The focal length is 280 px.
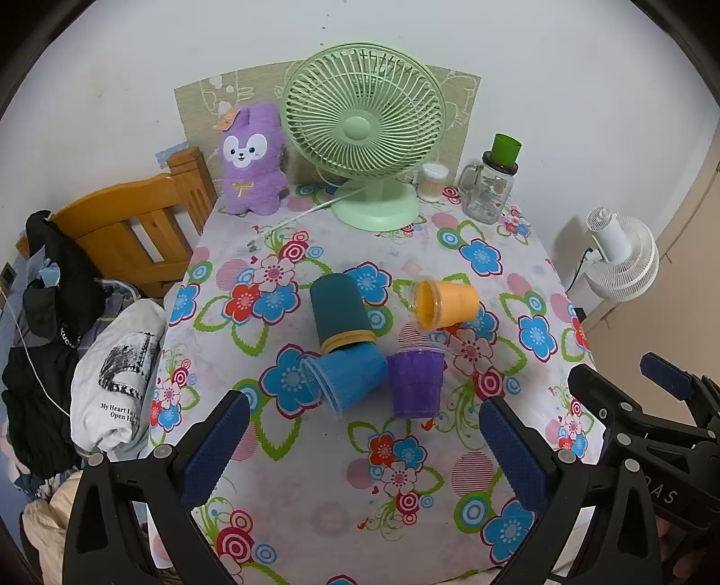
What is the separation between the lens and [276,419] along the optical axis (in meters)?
0.307

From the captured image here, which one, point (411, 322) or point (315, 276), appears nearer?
point (411, 322)

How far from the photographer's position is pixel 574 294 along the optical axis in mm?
1067

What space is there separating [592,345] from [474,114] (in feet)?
4.425

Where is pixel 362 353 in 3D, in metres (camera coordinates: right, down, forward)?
(0.000, 0.044, 0.300)

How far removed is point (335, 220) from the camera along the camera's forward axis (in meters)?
0.494

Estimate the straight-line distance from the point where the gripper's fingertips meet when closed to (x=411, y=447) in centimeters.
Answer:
21.3

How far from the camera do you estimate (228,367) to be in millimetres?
337

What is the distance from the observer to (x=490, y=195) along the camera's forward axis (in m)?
0.452

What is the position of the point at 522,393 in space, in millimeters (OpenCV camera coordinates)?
(224, 111, 328)

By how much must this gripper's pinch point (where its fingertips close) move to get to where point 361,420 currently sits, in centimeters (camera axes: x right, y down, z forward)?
(-0.1, 9.2, 18.1)

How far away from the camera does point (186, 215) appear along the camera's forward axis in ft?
1.872

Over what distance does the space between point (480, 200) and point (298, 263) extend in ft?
1.191

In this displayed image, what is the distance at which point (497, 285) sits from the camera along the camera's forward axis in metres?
0.427

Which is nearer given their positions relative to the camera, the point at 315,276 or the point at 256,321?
the point at 256,321

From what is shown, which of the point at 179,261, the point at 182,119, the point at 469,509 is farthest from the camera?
the point at 179,261

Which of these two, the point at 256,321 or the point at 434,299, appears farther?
the point at 256,321

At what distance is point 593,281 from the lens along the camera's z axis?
603 mm

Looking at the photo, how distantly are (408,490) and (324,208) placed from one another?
49.4cm

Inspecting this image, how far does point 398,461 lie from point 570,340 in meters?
0.350

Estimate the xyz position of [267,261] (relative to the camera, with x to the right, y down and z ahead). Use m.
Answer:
(-0.157, -0.086, 0.436)

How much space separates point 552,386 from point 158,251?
94.8 cm

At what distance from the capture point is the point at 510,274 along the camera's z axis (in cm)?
44.2

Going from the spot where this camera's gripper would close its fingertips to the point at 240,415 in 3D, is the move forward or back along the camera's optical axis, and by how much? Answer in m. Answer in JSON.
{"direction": "back", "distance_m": 0.028}

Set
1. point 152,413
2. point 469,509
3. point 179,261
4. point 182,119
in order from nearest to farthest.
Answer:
point 469,509 → point 152,413 → point 182,119 → point 179,261

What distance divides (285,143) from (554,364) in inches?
24.94

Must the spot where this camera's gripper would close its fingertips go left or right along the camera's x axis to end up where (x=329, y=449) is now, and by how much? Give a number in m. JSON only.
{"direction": "left", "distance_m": 0.038}
